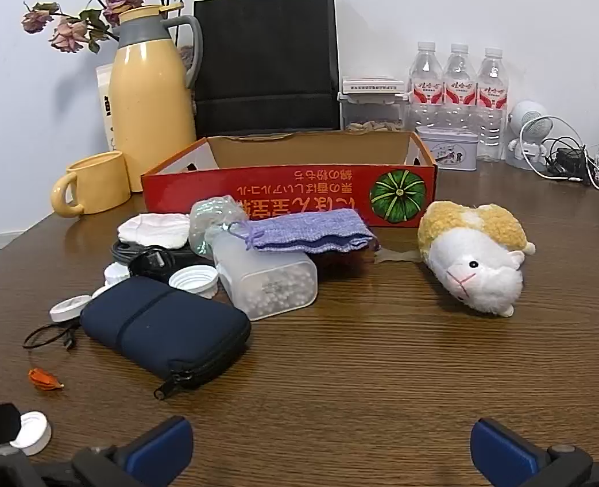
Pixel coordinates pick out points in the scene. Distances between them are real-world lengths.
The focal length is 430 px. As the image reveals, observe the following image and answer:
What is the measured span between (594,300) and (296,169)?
0.314 metres

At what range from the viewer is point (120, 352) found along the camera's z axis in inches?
10.72

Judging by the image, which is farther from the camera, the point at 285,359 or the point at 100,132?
the point at 100,132

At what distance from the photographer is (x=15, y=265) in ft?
1.551

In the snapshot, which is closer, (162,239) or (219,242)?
(219,242)

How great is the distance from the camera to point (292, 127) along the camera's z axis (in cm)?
74.4

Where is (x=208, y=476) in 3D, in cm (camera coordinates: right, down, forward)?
(-4.8, 11.4, 18.6)

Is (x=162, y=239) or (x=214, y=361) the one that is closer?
(x=214, y=361)

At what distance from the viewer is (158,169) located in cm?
50.9

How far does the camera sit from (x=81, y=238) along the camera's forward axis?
52.2 centimetres

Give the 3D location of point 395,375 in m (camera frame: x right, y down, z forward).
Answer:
(0.058, 0.079, 0.245)

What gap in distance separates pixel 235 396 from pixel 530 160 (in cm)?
72.6

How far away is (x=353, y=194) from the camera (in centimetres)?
44.4

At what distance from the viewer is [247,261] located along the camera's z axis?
1.015 ft

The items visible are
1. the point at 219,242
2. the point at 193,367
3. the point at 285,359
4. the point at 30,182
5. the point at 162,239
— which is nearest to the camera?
the point at 193,367

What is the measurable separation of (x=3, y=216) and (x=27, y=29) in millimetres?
663

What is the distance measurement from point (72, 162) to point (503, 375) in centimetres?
108.0

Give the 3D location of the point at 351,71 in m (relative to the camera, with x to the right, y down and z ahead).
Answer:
(0.094, -0.341, 0.788)

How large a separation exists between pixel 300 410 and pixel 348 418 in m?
0.028

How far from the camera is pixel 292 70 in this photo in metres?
0.702

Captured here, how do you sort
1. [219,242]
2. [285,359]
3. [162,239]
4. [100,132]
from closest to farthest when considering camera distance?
[285,359] → [219,242] → [162,239] → [100,132]

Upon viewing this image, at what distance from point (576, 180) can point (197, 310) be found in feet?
2.305

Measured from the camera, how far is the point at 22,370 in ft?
0.897
